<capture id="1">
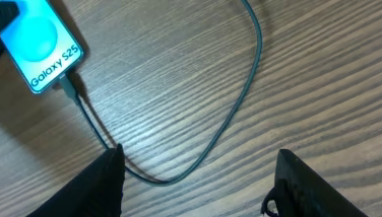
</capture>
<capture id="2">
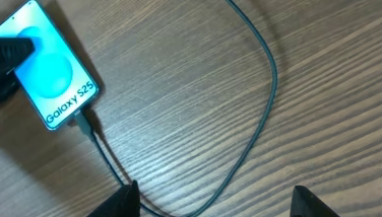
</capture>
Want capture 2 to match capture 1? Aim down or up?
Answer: Down.
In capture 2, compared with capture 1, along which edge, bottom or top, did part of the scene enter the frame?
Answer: Top.
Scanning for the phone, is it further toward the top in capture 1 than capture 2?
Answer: Yes.
